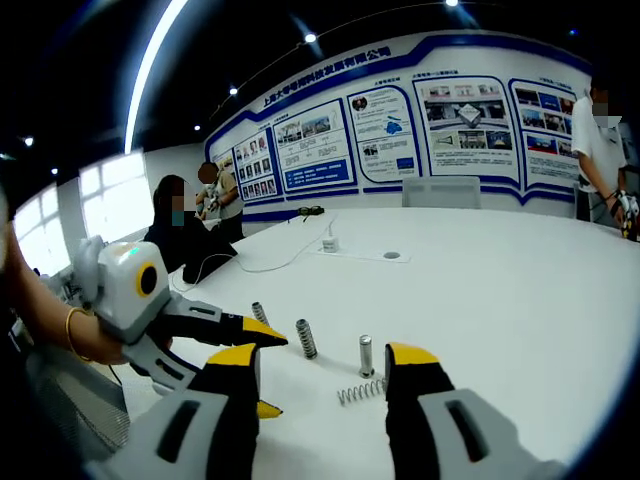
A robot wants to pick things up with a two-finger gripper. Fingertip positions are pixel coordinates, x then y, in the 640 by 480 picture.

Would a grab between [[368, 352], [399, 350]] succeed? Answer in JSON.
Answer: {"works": false, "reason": "finger_hits_object"}

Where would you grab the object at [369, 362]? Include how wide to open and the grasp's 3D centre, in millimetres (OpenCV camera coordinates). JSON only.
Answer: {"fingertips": [[351, 343], [384, 375]], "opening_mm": 59, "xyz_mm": [44, 115, 193]}

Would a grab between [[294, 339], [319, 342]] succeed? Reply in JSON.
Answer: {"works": true}

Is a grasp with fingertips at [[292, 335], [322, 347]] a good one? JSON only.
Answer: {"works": true}

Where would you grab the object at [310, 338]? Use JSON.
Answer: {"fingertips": [[293, 345], [321, 337]]}

